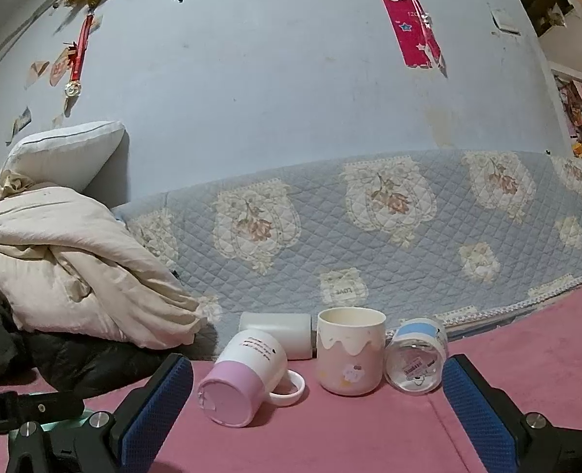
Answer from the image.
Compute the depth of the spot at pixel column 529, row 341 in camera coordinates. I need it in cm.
30.4
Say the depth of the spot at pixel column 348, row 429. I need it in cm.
24.3
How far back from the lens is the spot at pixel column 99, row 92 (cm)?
80.7
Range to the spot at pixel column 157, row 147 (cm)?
77.3
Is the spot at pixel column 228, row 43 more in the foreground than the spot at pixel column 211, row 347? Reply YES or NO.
NO.
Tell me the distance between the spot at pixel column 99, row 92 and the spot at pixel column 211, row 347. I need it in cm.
93.9
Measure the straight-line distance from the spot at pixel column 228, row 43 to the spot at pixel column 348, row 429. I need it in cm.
94.1
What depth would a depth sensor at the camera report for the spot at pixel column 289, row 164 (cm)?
72.0
